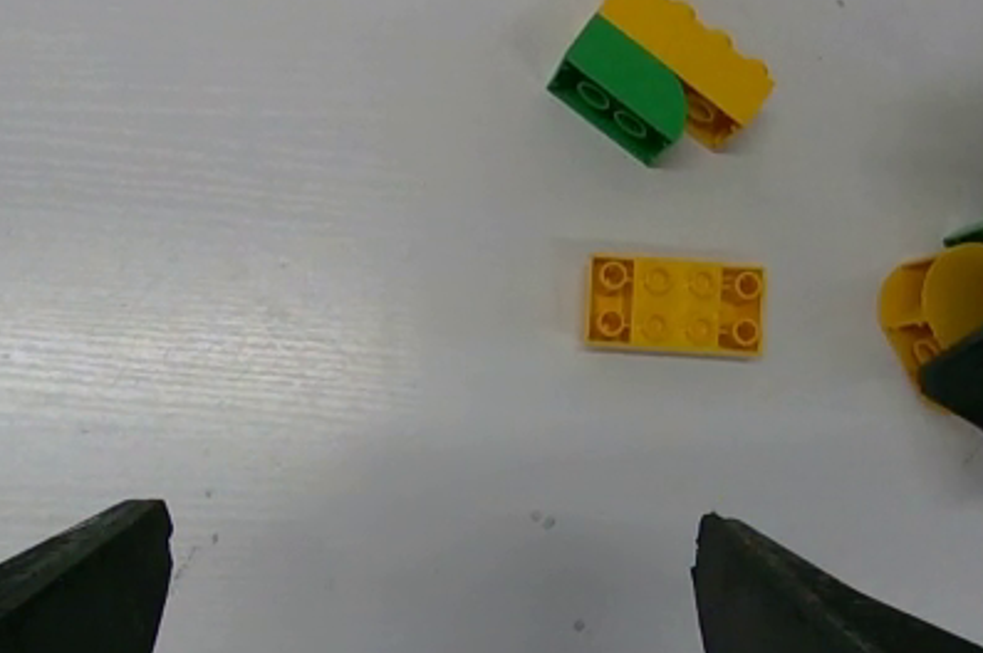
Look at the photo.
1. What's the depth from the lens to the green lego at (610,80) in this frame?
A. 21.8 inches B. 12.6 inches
B
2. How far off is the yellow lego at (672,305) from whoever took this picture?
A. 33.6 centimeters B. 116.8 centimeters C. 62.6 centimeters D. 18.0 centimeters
A
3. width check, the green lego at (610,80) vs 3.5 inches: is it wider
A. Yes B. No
B
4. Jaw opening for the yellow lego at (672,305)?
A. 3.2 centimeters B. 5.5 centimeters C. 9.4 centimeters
A
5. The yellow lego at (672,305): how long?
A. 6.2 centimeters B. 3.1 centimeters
A
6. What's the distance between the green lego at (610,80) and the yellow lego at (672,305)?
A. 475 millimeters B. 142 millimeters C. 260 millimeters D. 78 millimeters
D
